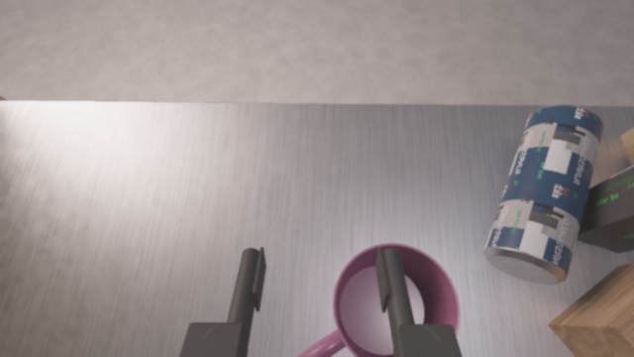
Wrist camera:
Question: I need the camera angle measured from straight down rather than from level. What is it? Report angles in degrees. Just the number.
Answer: 22

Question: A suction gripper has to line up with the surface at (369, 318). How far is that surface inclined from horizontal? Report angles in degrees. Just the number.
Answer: 0

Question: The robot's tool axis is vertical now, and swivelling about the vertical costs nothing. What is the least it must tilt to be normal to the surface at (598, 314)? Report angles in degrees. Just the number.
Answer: 90

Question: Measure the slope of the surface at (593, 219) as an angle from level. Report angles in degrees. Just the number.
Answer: 90

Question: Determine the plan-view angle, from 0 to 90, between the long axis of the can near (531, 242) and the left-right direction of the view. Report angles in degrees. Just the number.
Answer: 64

